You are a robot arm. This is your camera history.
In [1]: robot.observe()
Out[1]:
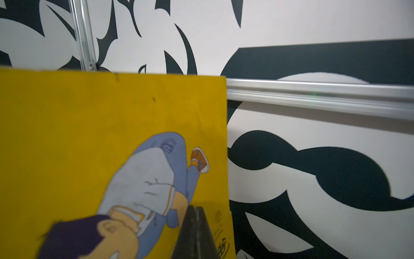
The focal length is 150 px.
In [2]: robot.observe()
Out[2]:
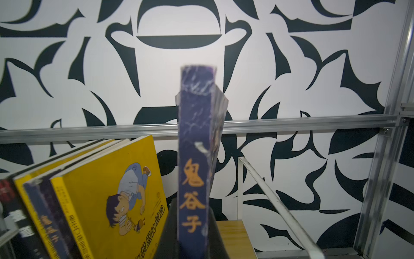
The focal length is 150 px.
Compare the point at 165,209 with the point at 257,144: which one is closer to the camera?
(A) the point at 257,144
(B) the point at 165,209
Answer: (B)
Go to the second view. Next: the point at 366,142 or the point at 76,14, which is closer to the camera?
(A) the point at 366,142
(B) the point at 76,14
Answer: (B)
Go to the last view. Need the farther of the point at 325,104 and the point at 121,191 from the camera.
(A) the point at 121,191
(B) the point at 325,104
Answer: (B)
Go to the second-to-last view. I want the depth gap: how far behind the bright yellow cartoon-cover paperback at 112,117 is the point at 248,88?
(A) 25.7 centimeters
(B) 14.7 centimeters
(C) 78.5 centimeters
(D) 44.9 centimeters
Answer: (B)
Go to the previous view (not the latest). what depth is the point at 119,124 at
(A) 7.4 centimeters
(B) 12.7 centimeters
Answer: (A)
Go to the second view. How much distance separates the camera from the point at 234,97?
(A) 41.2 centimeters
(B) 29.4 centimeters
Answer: (A)
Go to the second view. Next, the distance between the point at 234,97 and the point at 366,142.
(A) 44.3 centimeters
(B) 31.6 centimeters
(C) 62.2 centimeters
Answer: (A)
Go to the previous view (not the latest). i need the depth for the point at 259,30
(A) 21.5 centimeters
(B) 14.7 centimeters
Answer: (A)
